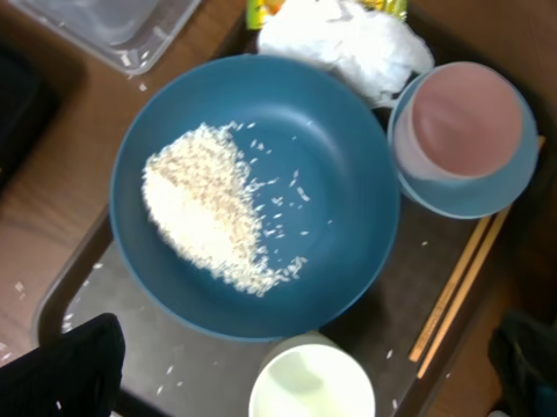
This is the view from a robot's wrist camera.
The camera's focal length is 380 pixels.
Suppose the picture is rotated 180 degrees. Which side of the gripper would the pink cup then be on, left or right?
A. right
B. left
B.
Suppose the image is mirrored across its horizontal midline. Is the light-blue bowl seen at (x=469, y=198) then right or left of centre?
A. left
B. right
B.
